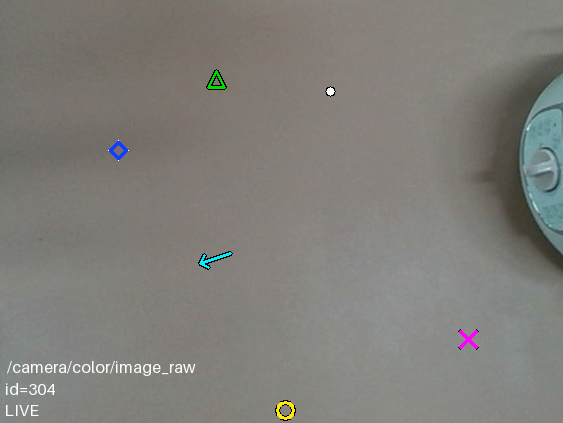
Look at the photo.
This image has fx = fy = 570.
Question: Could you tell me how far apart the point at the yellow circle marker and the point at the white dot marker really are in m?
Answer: 0.328 m

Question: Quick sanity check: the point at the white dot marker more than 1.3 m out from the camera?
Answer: no

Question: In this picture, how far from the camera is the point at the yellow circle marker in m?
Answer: 0.564 m

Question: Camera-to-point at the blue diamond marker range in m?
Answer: 0.583 m

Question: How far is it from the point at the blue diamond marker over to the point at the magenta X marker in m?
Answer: 0.405 m

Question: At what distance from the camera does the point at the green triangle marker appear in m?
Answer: 0.599 m

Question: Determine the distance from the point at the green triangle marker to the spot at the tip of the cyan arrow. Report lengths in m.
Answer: 0.195 m

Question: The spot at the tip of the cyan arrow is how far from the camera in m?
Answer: 0.575 m

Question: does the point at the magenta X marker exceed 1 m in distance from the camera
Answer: no

